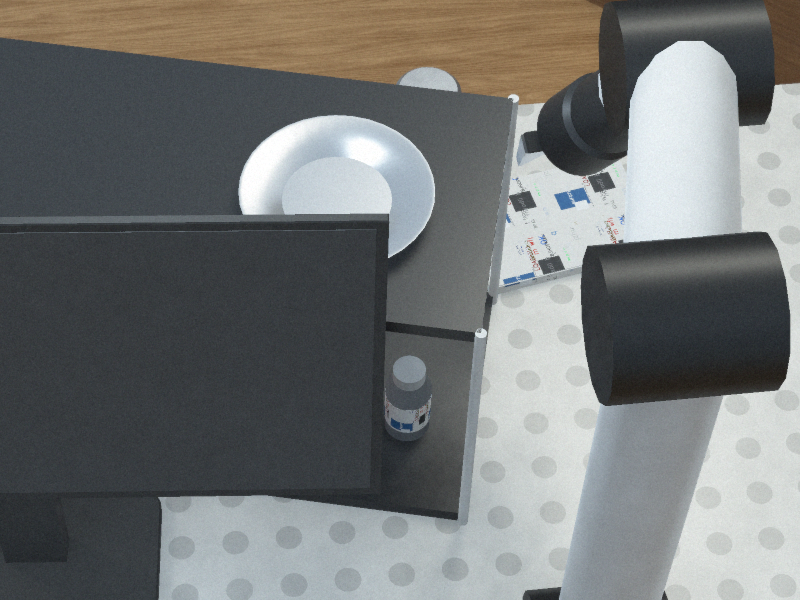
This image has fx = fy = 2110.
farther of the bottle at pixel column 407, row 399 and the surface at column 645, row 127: The bottle at pixel column 407, row 399.
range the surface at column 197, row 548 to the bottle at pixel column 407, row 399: 23cm.
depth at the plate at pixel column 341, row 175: 178cm.
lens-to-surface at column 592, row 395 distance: 202cm.
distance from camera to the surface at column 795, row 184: 218cm.
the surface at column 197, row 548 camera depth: 192cm.
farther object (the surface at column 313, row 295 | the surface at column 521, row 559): The surface at column 521, row 559.
